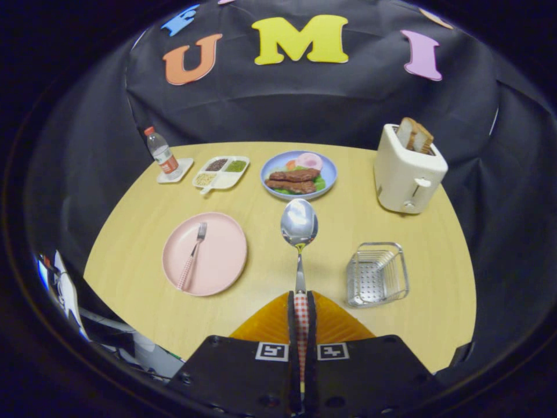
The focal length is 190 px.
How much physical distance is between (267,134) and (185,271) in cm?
68.7

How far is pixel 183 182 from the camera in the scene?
57.9cm

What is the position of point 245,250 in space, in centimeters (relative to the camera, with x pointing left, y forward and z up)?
(6.5, 34.8, -9.0)

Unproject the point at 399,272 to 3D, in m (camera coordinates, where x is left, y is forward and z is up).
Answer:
(-0.230, 0.287, -0.143)

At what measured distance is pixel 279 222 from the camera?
420 mm

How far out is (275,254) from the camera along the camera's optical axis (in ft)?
1.186

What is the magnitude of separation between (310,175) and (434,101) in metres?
0.660

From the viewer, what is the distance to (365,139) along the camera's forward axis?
0.676 m

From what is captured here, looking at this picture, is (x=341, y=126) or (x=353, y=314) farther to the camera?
(x=341, y=126)

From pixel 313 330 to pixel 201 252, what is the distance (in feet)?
1.154

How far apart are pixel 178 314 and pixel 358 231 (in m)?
0.435

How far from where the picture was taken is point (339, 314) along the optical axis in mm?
93

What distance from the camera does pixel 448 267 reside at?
10.06 inches

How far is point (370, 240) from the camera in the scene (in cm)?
35.4

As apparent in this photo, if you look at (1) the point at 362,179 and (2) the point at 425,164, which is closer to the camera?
(2) the point at 425,164

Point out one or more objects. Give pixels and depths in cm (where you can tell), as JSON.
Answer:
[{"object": "divided snack tray", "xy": [220, 172], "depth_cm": 55.8}, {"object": "white toaster", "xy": [408, 173], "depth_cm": 29.4}, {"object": "metal spoon", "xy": [299, 224], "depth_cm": 17.3}, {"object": "wire cutlery holder", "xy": [377, 275]}, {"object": "fork", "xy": [190, 260], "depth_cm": 35.3}, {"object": "wooden table", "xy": [430, 325], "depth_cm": 18.4}]

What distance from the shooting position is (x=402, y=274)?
0.281m

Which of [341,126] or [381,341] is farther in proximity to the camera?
[341,126]
